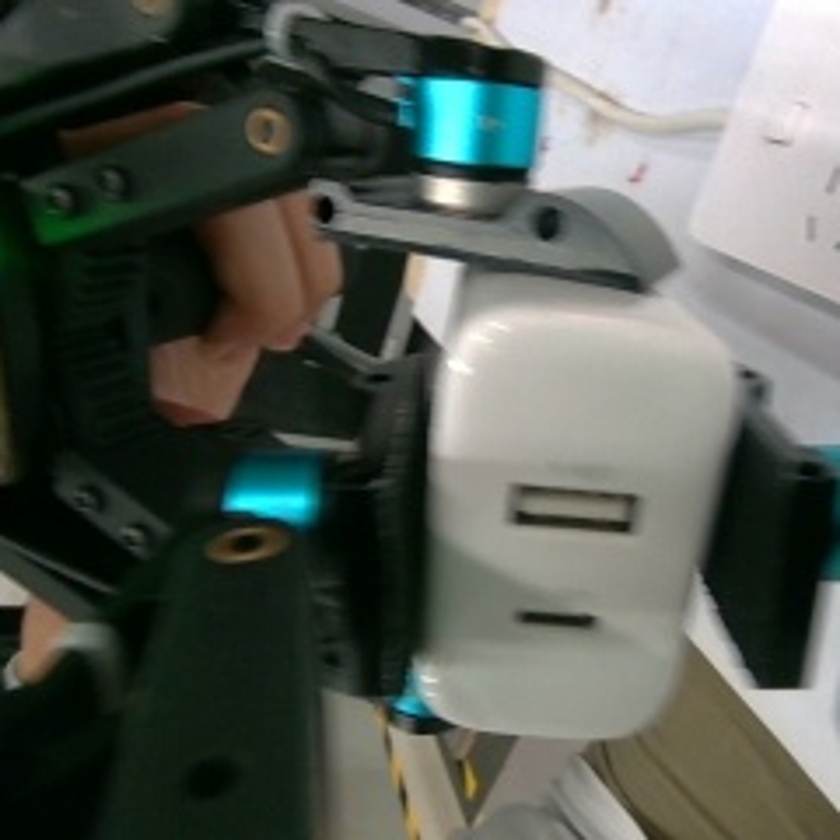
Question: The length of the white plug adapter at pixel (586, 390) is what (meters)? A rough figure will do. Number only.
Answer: 0.04

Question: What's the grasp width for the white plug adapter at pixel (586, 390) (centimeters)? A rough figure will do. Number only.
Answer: 2

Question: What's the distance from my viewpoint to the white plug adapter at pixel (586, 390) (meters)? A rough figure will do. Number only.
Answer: 0.06

